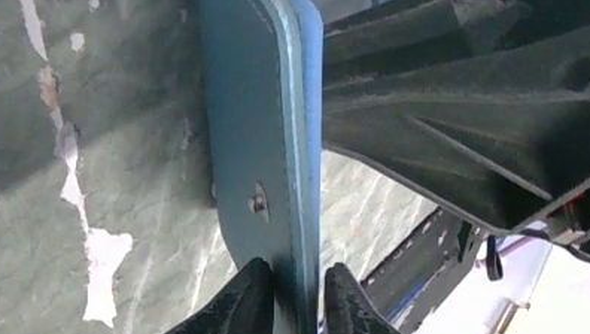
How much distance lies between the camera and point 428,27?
0.576 ft

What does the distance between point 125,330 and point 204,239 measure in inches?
1.49

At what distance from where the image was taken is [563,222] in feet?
0.609

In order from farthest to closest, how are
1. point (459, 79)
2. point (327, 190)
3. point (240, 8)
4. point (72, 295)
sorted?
1. point (327, 190)
2. point (72, 295)
3. point (459, 79)
4. point (240, 8)

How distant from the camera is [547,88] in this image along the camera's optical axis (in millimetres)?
144

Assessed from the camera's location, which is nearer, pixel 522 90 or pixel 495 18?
pixel 522 90

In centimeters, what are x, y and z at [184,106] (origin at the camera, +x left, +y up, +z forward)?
(3.0, 1.6, 18.0)

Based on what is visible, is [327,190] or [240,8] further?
[327,190]

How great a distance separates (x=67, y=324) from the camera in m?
0.181

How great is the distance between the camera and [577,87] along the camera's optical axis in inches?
5.56

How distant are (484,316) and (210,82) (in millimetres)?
643

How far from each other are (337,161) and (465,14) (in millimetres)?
106

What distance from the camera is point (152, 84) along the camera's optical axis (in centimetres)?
16.8

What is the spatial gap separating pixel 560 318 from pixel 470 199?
982 mm

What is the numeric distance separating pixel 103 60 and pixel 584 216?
13.8 centimetres

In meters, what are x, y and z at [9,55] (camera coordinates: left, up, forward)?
(0.058, 0.022, 0.134)

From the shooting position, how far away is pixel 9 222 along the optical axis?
0.495 feet

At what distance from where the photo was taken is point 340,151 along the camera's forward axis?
0.607ft

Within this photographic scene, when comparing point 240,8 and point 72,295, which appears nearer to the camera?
point 240,8

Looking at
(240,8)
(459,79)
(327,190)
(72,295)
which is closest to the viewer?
(240,8)

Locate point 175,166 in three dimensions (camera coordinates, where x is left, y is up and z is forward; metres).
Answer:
(0.034, 0.000, 0.188)

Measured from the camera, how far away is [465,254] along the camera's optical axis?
47.4 centimetres
